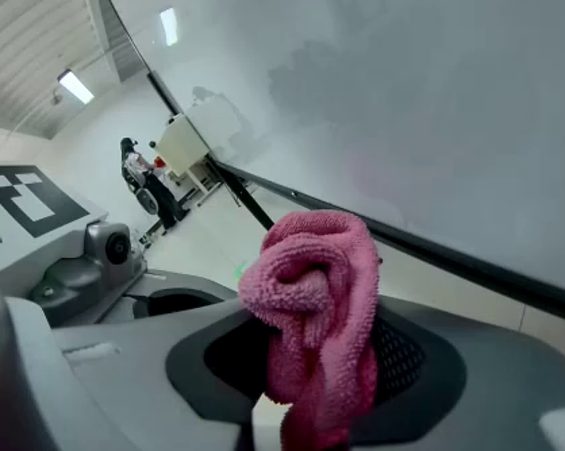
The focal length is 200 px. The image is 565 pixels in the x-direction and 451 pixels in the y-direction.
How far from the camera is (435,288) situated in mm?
695

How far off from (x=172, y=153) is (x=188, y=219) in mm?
2919

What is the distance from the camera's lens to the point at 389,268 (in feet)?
2.910

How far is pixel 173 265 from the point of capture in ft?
7.981

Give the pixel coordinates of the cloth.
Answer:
(310, 276)

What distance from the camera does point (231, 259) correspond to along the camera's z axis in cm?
182.8

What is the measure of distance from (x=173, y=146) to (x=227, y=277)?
142.6 centimetres

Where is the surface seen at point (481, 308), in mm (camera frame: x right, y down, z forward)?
(708, 342, 533)

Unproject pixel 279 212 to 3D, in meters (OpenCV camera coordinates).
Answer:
(-0.035, -0.121, 1.965)

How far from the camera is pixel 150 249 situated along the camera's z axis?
3.405 meters

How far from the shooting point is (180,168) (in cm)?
46.3

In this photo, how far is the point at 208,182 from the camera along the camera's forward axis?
365.3 centimetres

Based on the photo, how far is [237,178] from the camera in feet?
2.129

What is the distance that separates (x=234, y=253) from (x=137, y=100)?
349.5cm
